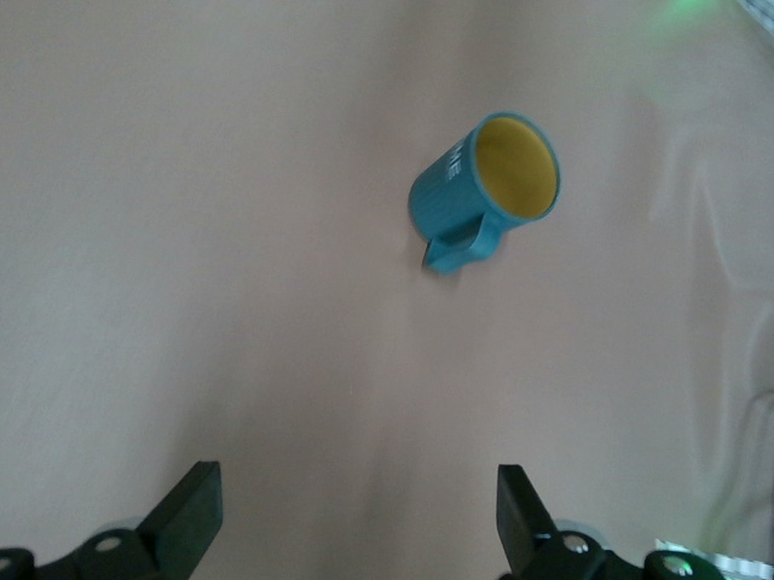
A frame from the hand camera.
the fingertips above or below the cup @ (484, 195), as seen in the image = below
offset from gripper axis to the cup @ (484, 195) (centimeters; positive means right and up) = [7, 12]
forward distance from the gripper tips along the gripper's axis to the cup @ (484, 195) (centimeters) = 16
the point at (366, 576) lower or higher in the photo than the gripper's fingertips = lower
